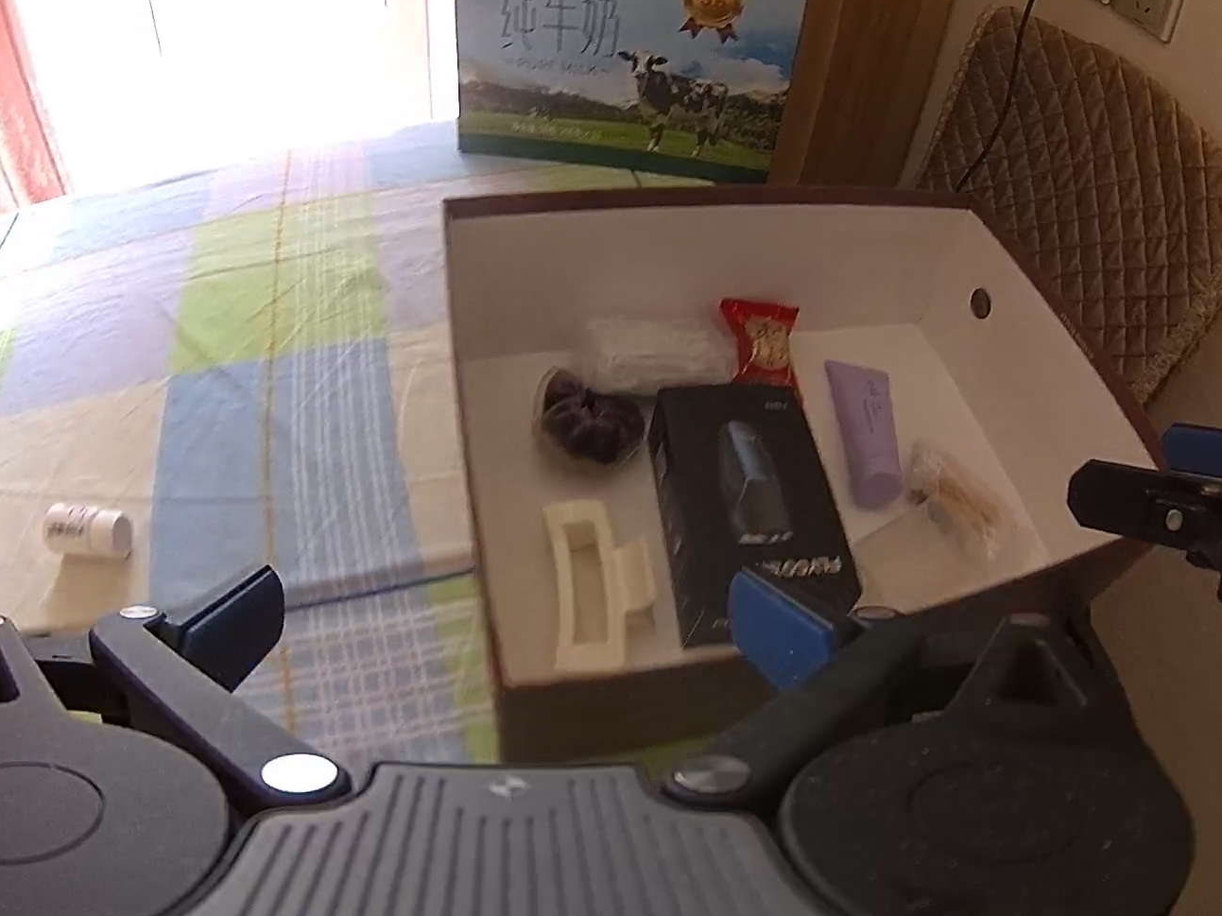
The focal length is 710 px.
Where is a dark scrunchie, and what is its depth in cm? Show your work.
Location: (587, 420)
Edges: (540, 405), (640, 441)
Apparent size = √((640 - 540)² + (441 - 405)²) = 106 px
Physical size ≈ 5.4 cm
Depth = focal length · physical size / apparent size = 710 · 5.4 / 106 = 36.2 cm
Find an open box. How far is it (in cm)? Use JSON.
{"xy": [993, 328], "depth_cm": 36.6}
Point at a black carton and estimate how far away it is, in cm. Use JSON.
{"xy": [748, 499], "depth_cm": 30.6}
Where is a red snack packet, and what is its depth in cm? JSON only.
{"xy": [758, 336], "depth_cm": 39.4}
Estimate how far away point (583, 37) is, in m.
0.488
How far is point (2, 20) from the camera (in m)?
0.929
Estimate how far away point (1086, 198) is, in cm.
52.5
